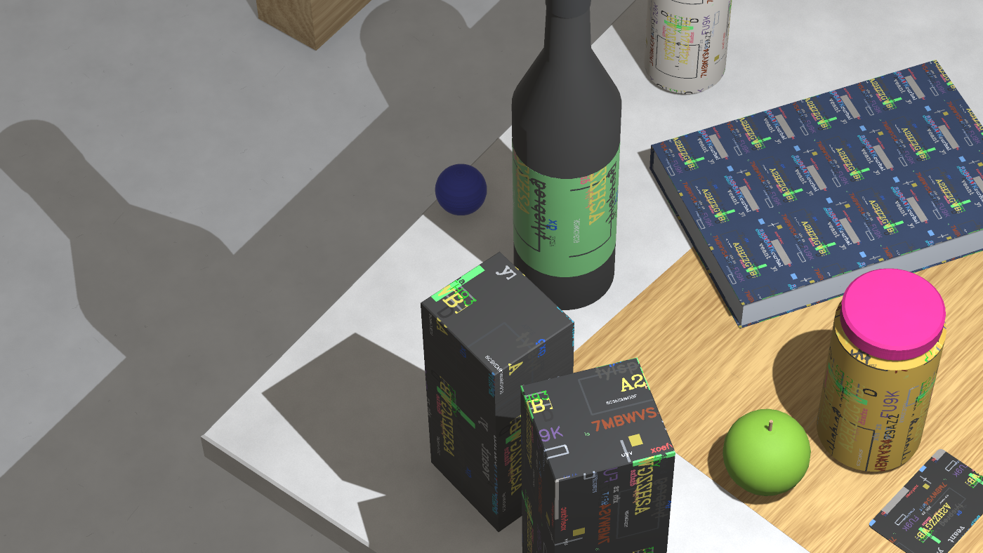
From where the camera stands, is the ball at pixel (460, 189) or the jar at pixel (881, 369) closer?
The jar
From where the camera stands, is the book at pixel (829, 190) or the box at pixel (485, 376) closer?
The box
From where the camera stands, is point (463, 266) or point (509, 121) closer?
Point (463, 266)
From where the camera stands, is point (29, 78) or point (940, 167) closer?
Point (940, 167)
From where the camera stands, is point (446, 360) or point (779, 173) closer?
Point (446, 360)
